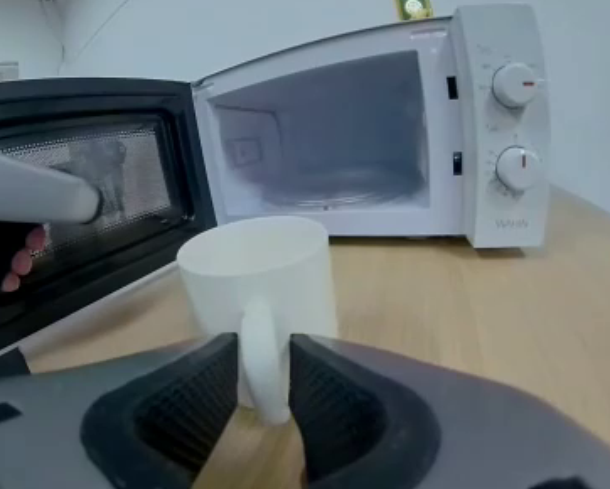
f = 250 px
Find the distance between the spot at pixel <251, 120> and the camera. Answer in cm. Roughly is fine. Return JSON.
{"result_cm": 45}
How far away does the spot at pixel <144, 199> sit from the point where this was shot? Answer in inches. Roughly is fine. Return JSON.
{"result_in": 11}
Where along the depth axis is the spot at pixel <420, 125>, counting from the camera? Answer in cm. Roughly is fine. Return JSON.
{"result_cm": 29}
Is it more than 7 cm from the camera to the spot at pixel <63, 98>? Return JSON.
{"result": true}
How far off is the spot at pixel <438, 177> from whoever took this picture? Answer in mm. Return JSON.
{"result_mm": 259}
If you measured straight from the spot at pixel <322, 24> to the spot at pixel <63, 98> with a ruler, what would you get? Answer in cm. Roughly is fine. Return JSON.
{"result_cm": 97}
